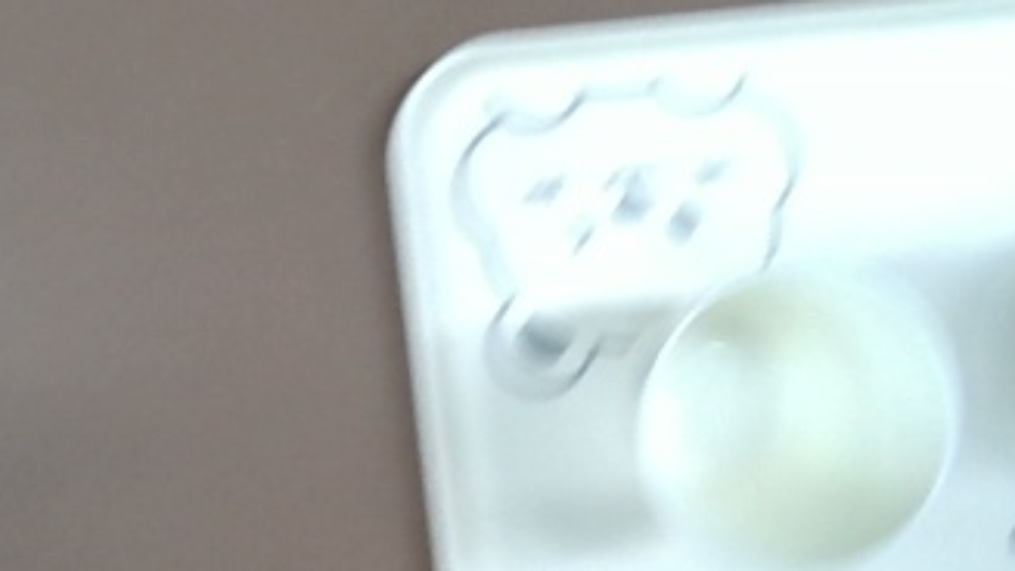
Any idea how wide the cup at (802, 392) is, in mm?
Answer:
91 mm or so.
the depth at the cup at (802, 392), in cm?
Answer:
Somewhere near 36.9 cm.
